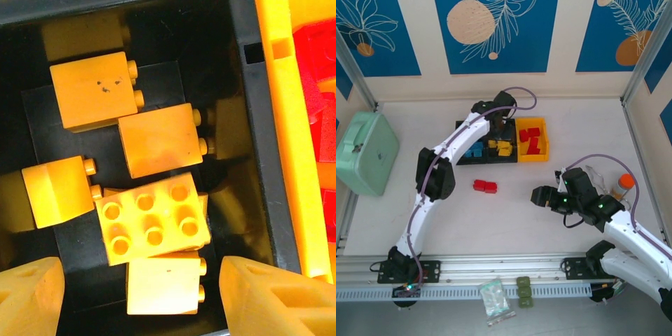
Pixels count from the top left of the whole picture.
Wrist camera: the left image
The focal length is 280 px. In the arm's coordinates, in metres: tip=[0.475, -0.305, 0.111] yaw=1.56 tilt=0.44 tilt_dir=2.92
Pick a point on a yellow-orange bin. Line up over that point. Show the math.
Yellow-orange bin: pixel (295, 141)
Spot straight below the gripper: (133, 239)
Offset right in the picture ~ 0.057 m
Offset up in the picture ~ 0.044 m
Picture right, in the arm's axes = (cos(yaw), sin(yaw)) = (cos(1.56), sin(1.56)) = (0.011, 1.000)
Picture up, in the arm's axes = (-sin(yaw), cos(yaw)) = (-1.000, 0.011)
Move = offset right * picture right + offset up * picture up = 0.057 * (0.011, 1.000) + 0.044 * (-1.000, 0.011) = (-0.043, 0.057) m
New position = tip + move = (0.475, -0.305) + (-0.043, 0.057) = (0.432, -0.248) m
Length of the move = sqrt((-0.043)**2 + 0.057**2) = 0.071 m
Lined up before the move (within 0.02 m)? 0.071 >= 0.02, so no
